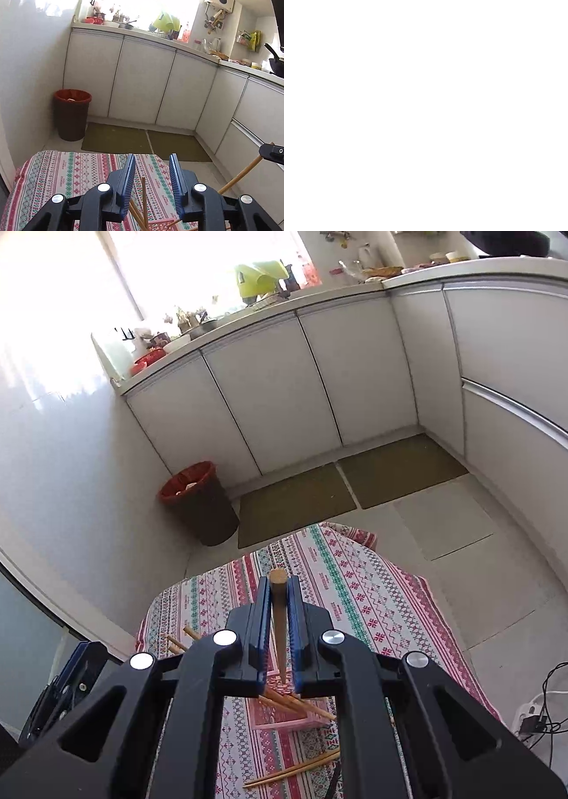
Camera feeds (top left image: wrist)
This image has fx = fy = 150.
Question: Can you measure the point at (171, 79) to the point at (247, 29)? (in m) Number only.
Answer: 1.163

Question: Can you measure the point at (183, 57) to the point at (123, 149)? (in m) Number only.
Answer: 0.812

Question: Can you measure the point at (44, 31) to the point at (24, 91)? (in m) Number only.
Answer: 0.292

